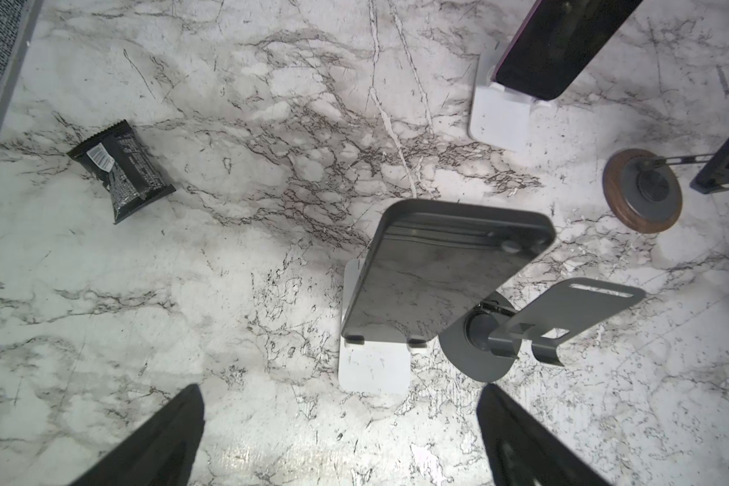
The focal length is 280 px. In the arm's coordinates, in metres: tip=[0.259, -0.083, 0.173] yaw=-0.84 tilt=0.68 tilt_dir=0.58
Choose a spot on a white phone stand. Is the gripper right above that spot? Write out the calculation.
White phone stand: at (374, 371)
Where the gripper would land: (315, 339)
Error right in the picture ≈ 0.052 m
Error up in the picture ≈ -0.026 m
Picture right, in the arm's axes = (cos(yaw), sin(yaw)) = (cos(-0.84), sin(-0.84)) = (0.667, -0.745)
Picture up, in the arm's axes = (-sin(yaw), cos(yaw)) = (0.745, 0.667)
Move = error right × picture right + error up × picture up = 0.052 × (0.667, -0.745) + (-0.026) × (0.745, 0.667) = (0.015, -0.056) m
Target = tip + move = (0.259, -0.083) + (0.015, -0.056) = (0.274, -0.139) m
Distance to move = √(0.015² + (-0.056)²) = 0.058 m
Lined up (within 0.02 m)? 0.058 ≥ 0.02, so no
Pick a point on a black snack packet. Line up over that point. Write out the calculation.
Black snack packet: at (120, 174)
Where the gripper would land: (315, 339)
Error right in the picture ≈ -0.170 m
Error up in the picture ≈ 0.134 m
Picture right, in the arm's axes = (cos(yaw), sin(yaw)) = (cos(-0.84), sin(-0.84)) = (0.667, -0.745)
Picture up, in the arm's axes = (-sin(yaw), cos(yaw)) = (0.745, 0.667)
Move = error right × picture right + error up × picture up = -0.170 × (0.667, -0.745) + 0.134 × (0.745, 0.667) = (-0.014, 0.216) m
Target = tip + move = (0.259, -0.083) + (-0.014, 0.216) = (0.245, 0.133) m
Distance to move = √((-0.014)² + 0.216²) = 0.216 m
Lined up before the move (within 0.02 m)? 0.216 ≥ 0.02, so no
